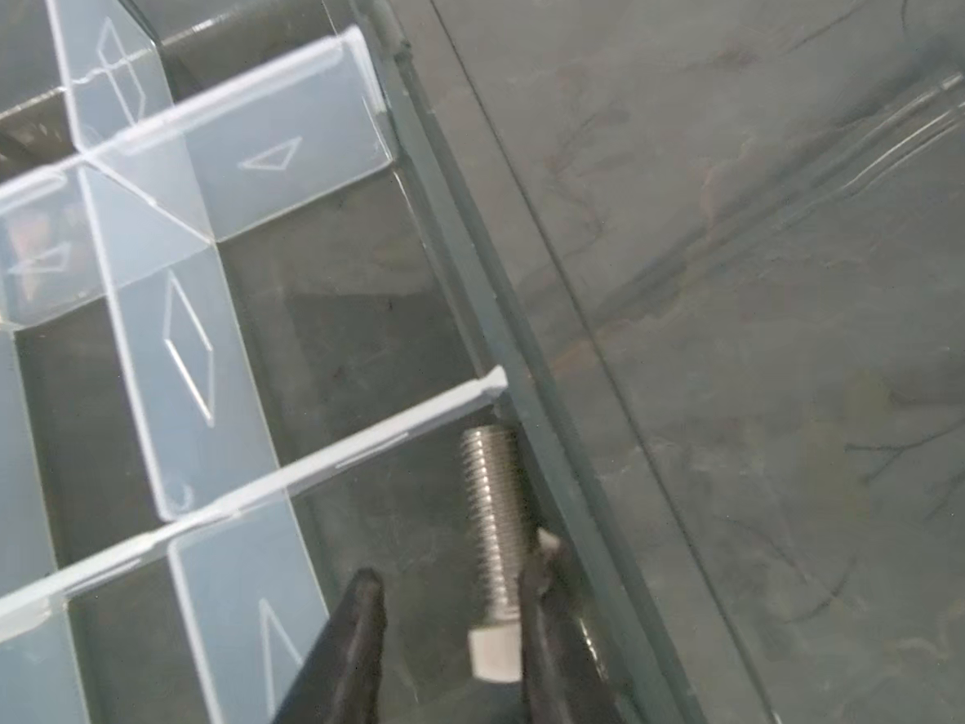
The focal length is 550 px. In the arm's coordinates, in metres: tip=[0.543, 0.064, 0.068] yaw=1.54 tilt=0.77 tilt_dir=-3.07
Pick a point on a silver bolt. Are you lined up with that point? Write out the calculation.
Silver bolt: at (492, 535)
Going straight down, the gripper lands at: (457, 555)
Gap right in the image ≈ 0.009 m
Gap up in the image ≈ 0.005 m
Image right, in the arm's axes = (cos(yaw), sin(yaw)) = (cos(1.54), sin(1.54)) = (0.031, 1.000)
Image up, in the arm's axes = (-sin(yaw), cos(yaw)) = (-1.000, 0.031)
Move = gap right · image right + gap up · image up = 0.009 · (0.031, 1.000) + 0.005 · (-1.000, 0.031) = (-0.005, 0.009) m
Goal = tip + move = (0.543, 0.064) + (-0.005, 0.009) = (0.538, 0.073) m
Distance to move = √((-0.005)² + 0.009²) = 0.010 m
Lined up (within 0.02 m)? 0.010 < 0.02, so yes
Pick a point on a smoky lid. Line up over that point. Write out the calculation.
Smoky lid: at (831, 242)
Going straight down, the gripper lands at: (457, 555)
Gap right in the image ≈ 0.107 m
Gap up in the image ≈ 0.076 m
Image right, in the arm's axes = (cos(yaw), sin(yaw)) = (cos(1.54), sin(1.54)) = (0.031, 1.000)
Image up, in the arm's axes = (-sin(yaw), cos(yaw)) = (-1.000, 0.031)
Move = gap right · image right + gap up · image up = 0.107 · (0.031, 1.000) + 0.076 · (-1.000, 0.031) = (-0.073, 0.109) m
Goal = tip + move = (0.543, 0.064) + (-0.073, 0.109) = (0.470, 0.173) m
Distance to move = √((-0.073)² + 0.109²) = 0.131 m
Already lined up (within 0.02 m)? 0.131 ≥ 0.02, so no
